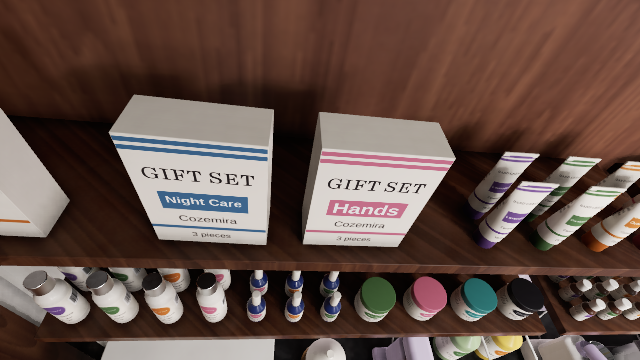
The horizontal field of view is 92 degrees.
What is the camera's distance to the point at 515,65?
45.3cm

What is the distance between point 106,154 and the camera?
0.451 meters

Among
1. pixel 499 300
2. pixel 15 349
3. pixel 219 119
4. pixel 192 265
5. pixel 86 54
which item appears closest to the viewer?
pixel 219 119

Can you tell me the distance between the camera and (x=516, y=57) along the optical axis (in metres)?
0.444

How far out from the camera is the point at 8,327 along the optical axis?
2.858 ft

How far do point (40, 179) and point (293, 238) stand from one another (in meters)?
0.293

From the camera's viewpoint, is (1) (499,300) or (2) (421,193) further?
(1) (499,300)

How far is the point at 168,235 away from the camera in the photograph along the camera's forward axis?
369 millimetres

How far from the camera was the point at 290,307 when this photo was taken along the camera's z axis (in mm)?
599

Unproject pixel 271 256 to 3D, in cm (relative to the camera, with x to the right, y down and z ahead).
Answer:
(-6.0, 9.5, 38.3)

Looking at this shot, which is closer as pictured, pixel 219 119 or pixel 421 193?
pixel 219 119

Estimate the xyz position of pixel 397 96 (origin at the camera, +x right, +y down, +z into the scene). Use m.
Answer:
(0.122, -0.131, 0.484)

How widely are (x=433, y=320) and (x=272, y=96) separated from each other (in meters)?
0.586

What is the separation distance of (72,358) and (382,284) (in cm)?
127.5

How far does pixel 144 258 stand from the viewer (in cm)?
35.8

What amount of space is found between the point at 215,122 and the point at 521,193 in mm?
348

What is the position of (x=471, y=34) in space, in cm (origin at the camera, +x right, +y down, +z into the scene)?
(20.4, -19.6, 41.5)

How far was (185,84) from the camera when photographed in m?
0.450

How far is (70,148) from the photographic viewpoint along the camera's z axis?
449 millimetres

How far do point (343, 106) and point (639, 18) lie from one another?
0.408 m

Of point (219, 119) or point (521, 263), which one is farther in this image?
point (521, 263)

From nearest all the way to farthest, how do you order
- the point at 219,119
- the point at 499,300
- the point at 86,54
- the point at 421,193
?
the point at 219,119 → the point at 421,193 → the point at 86,54 → the point at 499,300

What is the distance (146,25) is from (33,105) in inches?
9.51
